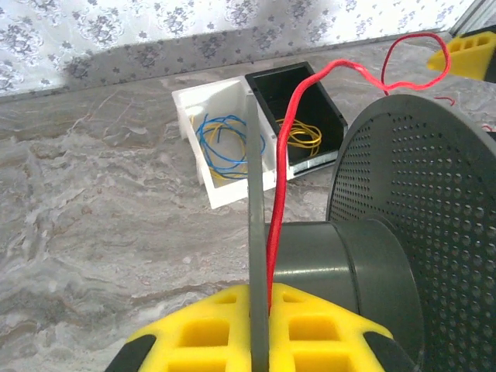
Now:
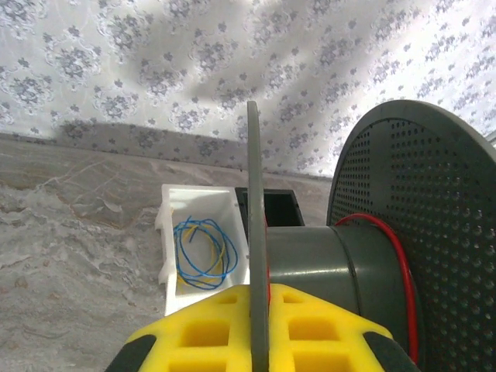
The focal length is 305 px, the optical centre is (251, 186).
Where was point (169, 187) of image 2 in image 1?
[179, 93]
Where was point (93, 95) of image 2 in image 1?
[76, 24]
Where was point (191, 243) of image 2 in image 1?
[219, 143]
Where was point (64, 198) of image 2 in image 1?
[94, 135]
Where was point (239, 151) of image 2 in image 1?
[242, 40]
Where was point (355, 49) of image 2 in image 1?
out of view
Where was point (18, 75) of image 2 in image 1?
[1, 25]
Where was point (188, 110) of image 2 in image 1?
[173, 8]
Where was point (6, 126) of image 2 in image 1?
[20, 85]
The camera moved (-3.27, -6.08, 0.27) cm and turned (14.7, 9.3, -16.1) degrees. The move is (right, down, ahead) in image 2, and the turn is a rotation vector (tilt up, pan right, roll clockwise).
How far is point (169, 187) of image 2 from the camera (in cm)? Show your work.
In image 1: (179, 93)
Lens distortion: small
Without the rotation = (179, 93) rotated by (-14.7, -9.3, 16.1) degrees = (148, 148)
Shift in y = 148 - 187 = -39 px
Pixels from centre = 148 - 186 = -38 px
Depth = (focal length * move down - pixels from centre * move ahead) / shift = (305 * (-6.08) - (-38) * 0.27) / (-39) = (-1854.4 - (-10.26)) / (-39) = -1844.14 / (-39) = 47.3 cm
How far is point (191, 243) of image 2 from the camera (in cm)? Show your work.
In image 1: (219, 143)
Lens distortion: small
Without the rotation = (219, 143) rotated by (-14.7, -9.3, 16.1) degrees = (171, 206)
Shift in y = 206 - 243 = -37 px
Pixels from centre = 206 - 186 = 20 px
Depth = (focal length * move down - pixels from centre * move ahead) / shift = (305 * (-6.08) - 20 * 0.27) / (-37) = (-1854.4 - 5.4) / (-37) = -1859.8 / (-37) = 50.3 cm
